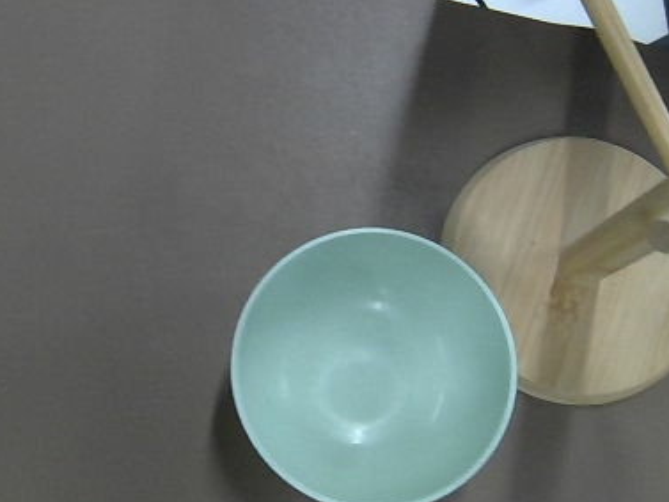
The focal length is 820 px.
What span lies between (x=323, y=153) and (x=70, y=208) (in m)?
0.143

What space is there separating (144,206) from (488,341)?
7.79 inches

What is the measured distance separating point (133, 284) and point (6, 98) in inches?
5.09

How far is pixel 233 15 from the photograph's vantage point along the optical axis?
1.588ft

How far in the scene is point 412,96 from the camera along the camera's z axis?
1.578 feet

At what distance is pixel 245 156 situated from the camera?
0.462 metres

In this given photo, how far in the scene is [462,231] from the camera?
0.452 metres

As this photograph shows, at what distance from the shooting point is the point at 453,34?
49.4 centimetres

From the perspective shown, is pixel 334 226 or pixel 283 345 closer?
pixel 283 345

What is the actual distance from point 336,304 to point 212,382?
78 mm

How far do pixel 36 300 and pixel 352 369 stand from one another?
0.562 ft

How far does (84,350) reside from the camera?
0.425 meters

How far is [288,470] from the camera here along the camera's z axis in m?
0.370

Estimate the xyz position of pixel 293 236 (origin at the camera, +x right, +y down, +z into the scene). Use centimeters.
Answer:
(-2.3, -0.8, 45.2)

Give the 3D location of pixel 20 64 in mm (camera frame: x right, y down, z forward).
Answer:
(-177, -105, 464)

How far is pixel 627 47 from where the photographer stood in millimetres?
317

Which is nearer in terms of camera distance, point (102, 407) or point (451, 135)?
point (102, 407)

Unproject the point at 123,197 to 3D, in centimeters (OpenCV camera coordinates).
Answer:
(-11.6, -2.9, 44.9)

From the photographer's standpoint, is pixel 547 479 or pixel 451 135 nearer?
pixel 547 479

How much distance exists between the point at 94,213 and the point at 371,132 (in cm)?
16.1

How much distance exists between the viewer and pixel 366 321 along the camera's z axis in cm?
42.9
